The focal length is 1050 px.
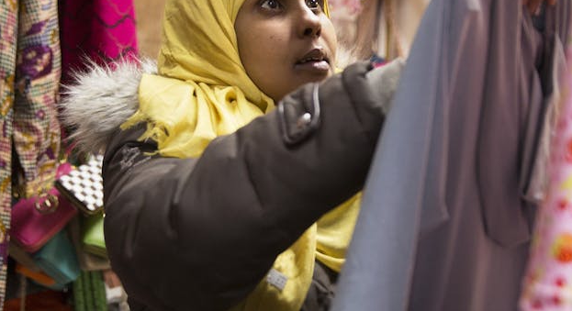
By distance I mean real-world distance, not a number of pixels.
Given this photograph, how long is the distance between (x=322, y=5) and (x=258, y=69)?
0.17m

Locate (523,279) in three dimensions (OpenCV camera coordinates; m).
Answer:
(0.23, 0.12, 1.03)

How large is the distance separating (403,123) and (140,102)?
0.64m

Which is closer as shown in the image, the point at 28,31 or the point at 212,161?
the point at 212,161

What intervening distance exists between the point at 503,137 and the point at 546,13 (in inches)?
5.8

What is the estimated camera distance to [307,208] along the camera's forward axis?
1015 mm

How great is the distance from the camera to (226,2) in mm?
1576

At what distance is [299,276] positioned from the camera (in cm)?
132

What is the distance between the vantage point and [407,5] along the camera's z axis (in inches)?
157

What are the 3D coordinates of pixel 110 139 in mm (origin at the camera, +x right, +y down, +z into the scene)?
(-245, -22, 1473)

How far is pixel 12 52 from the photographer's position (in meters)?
2.53

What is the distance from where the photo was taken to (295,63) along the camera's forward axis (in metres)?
1.54

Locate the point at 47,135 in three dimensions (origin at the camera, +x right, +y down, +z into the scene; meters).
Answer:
(-0.59, -0.05, 2.58)

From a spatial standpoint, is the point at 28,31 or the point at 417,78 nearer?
the point at 417,78

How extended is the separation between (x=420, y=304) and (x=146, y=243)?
0.31 m

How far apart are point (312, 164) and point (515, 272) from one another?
8.8 inches

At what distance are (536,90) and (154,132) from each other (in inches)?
21.1

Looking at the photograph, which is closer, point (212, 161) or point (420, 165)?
point (420, 165)

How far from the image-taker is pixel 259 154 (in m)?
1.03

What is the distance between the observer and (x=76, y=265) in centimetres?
271

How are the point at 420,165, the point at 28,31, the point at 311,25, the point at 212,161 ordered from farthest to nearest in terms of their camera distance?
the point at 28,31, the point at 311,25, the point at 212,161, the point at 420,165

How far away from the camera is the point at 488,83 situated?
0.96m

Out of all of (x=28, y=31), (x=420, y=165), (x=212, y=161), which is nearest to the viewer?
(x=420, y=165)
